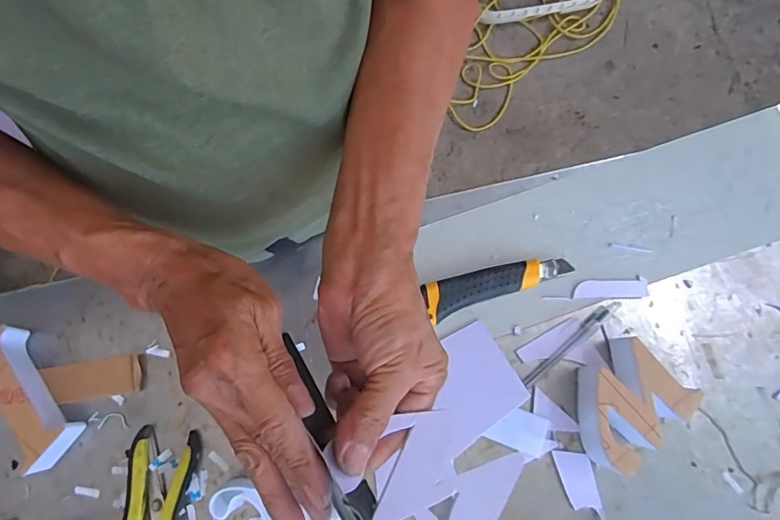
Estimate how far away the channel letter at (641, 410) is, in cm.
46.2
